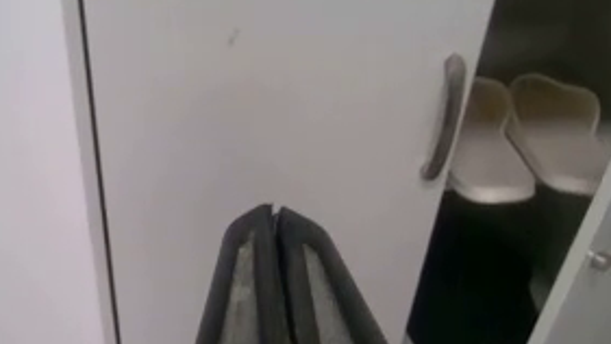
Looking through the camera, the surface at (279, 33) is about 0.419 meters away.
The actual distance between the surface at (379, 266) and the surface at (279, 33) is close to 0.211 meters.
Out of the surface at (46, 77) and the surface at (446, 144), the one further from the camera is the surface at (46, 77).
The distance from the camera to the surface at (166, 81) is 0.413 meters.
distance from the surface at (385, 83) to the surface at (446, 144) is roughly 0.063 meters
